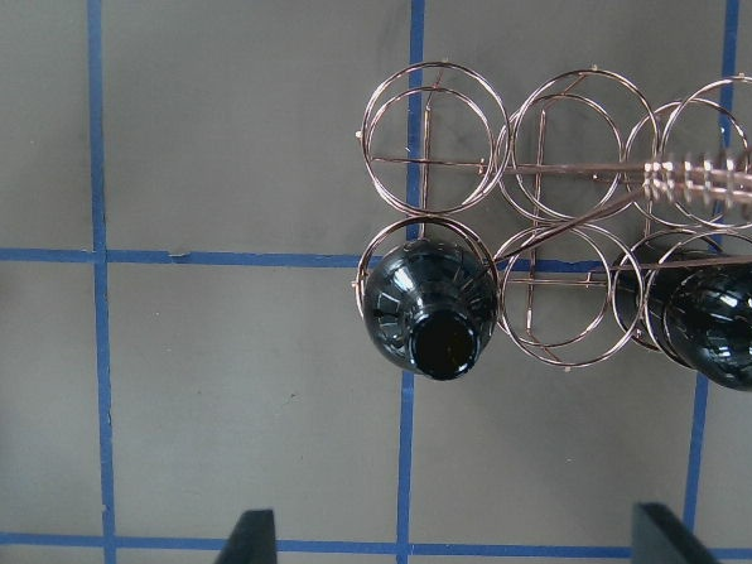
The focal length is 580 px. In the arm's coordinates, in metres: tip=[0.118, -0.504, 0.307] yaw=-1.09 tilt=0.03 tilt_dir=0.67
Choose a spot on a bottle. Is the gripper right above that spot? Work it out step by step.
Bottle: at (424, 318)
Where the gripper would land: (425, 349)
Offset right in the image ≈ -0.005 m
Offset up in the image ≈ 0.050 m
Image right, in the arm's axes = (cos(yaw), sin(yaw)) = (cos(-1.09), sin(-1.09)) = (0.462, -0.887)
Image up, in the arm's axes = (-sin(yaw), cos(yaw)) = (0.887, 0.462)
Move = offset right · image right + offset up · image up = -0.005 · (0.462, -0.887) + 0.050 · (0.887, 0.462) = (0.042, 0.028) m
New position = tip + move = (0.118, -0.504) + (0.042, 0.028) = (0.160, -0.476) m
Distance to move = √(0.042² + 0.028²) = 0.050 m
Lined up (within 0.02 m)? 0.050 ≥ 0.02, so no
